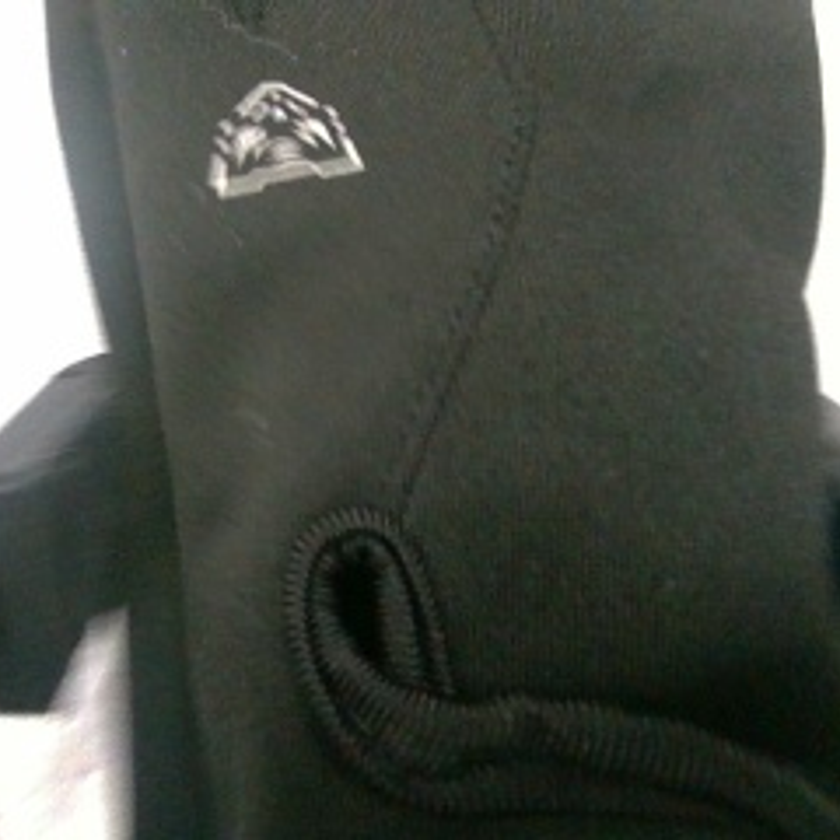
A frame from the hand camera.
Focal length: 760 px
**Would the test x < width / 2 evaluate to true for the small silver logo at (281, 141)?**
yes

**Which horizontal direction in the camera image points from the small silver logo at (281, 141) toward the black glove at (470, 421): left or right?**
right

